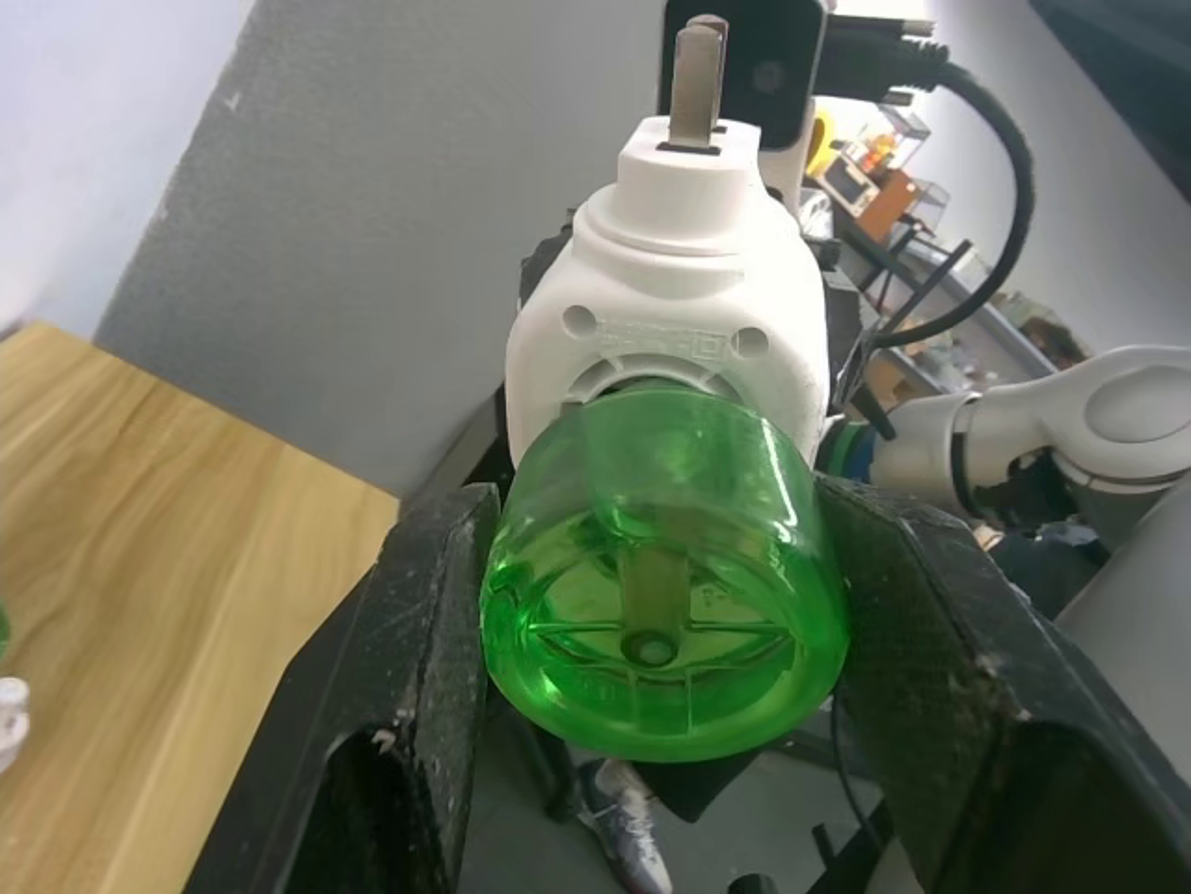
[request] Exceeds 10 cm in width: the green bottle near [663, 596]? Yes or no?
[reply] No.
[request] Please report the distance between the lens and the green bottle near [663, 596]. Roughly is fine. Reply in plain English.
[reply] In camera coordinates, the green bottle near [663, 596] has a depth of 8 cm.
